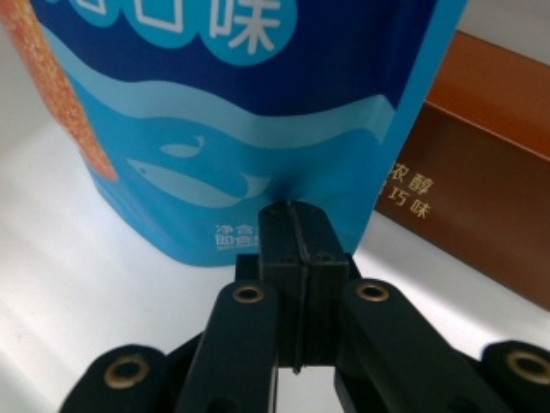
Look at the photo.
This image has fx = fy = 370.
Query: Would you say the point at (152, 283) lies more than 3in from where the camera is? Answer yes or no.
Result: yes
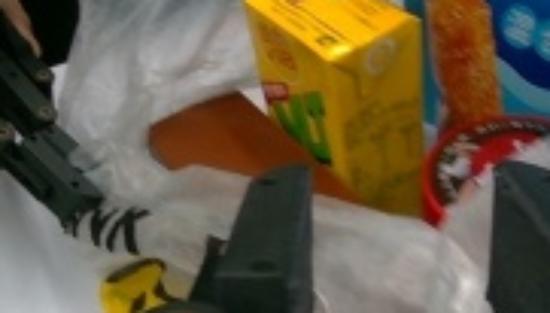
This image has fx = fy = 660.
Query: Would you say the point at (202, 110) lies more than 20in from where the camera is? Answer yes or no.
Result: no
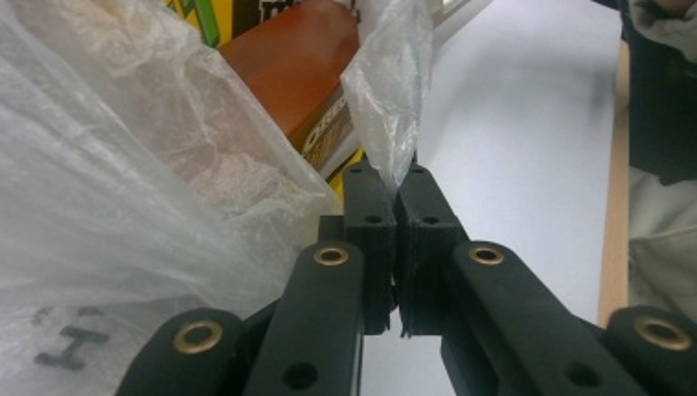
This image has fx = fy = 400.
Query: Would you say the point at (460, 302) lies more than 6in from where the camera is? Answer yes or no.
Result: no
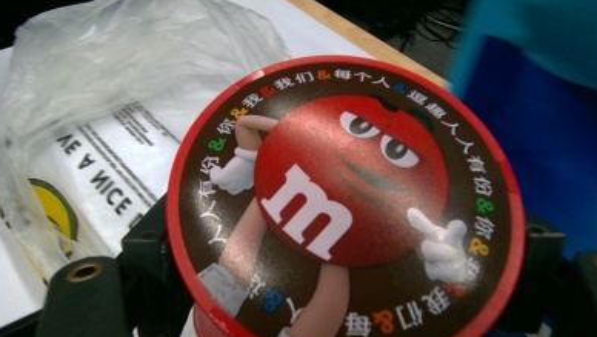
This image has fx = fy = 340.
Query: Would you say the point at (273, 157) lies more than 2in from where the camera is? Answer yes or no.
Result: yes
